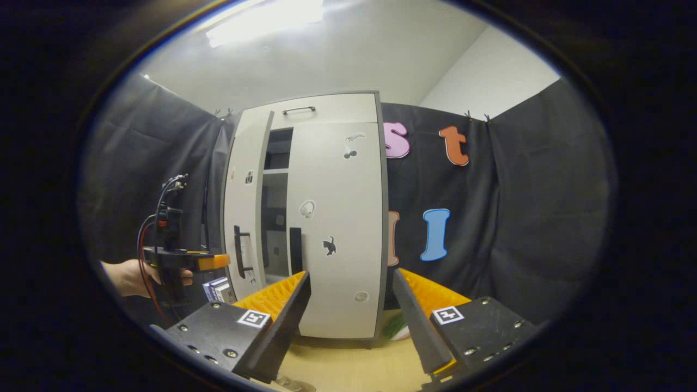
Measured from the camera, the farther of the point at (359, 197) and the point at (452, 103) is the point at (452, 103).
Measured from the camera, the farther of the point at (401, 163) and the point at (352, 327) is the point at (401, 163).
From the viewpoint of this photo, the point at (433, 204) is 82.9 centimeters away.
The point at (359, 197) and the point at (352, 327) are 46.6 centimeters apart.
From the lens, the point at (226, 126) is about 82.8 centimeters away.
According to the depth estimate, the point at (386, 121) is 87.8 centimeters from the camera.
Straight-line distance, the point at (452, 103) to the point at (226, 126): 217.6 centimeters.
